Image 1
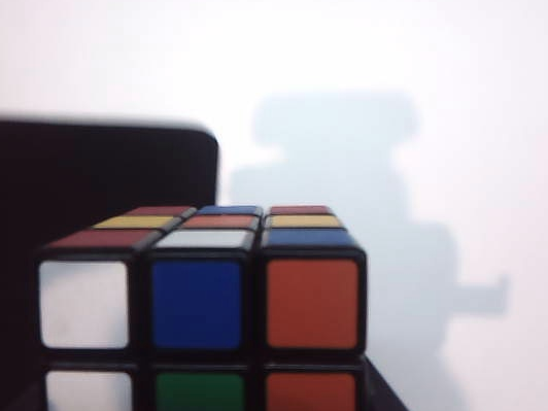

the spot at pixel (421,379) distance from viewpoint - 250 millimeters
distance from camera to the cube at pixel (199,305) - 79 millimeters
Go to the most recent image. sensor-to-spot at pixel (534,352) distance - 248 millimeters
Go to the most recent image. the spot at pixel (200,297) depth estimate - 79 millimeters
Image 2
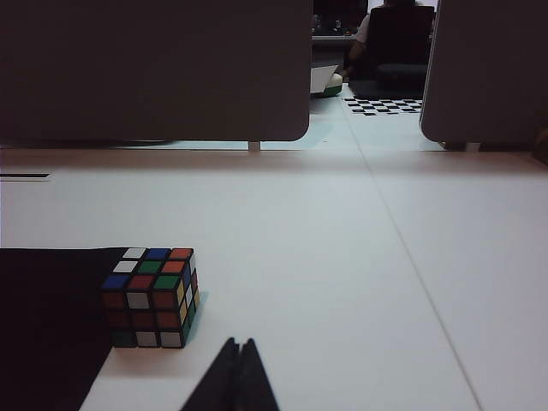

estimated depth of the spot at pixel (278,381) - 283 millimeters
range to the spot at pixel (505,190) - 568 millimeters
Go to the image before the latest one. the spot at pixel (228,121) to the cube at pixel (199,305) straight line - 188 millimeters
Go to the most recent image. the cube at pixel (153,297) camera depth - 286 millimeters
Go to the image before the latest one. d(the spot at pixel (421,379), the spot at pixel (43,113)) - 250 millimeters
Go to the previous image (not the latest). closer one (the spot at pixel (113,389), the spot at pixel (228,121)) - the spot at pixel (113,389)
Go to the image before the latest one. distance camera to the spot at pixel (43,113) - 259 millimeters
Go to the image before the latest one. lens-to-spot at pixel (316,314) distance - 80 millimeters
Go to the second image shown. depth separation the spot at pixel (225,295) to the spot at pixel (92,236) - 96 millimeters
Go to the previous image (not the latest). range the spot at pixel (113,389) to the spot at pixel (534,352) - 237 millimeters
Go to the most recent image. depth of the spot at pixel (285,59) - 645 millimeters
